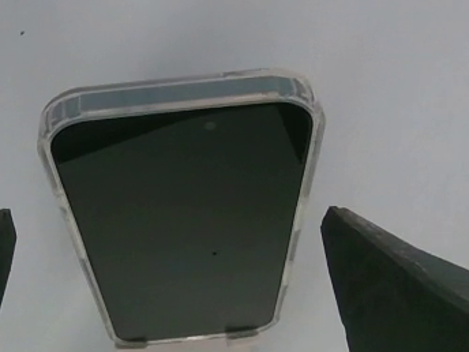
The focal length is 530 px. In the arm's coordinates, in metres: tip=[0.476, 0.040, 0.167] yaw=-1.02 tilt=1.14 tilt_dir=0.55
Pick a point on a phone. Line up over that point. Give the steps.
Phone: pixel (183, 175)
Where the gripper would land: (167, 212)
Gap right in the image ~ 0.005 m
Gap up in the image ~ 0.009 m
Image right, in the arm's axes = (cos(yaw), sin(yaw)) = (cos(-1.02), sin(-1.02)) = (0.523, -0.852)
Image up, in the arm's axes = (-sin(yaw), cos(yaw)) = (0.852, 0.523)
Move = gap right * image right + gap up * image up = 0.005 * (0.523, -0.852) + 0.009 * (0.852, 0.523) = (0.010, 0.000) m
Target = tip + move = (0.476, 0.040) + (0.010, 0.000) = (0.486, 0.040) m
Distance to move = sqrt(0.010**2 + 0.000**2) = 0.010 m
Lined up already (within 0.02 m)? 0.010 < 0.02, so yes
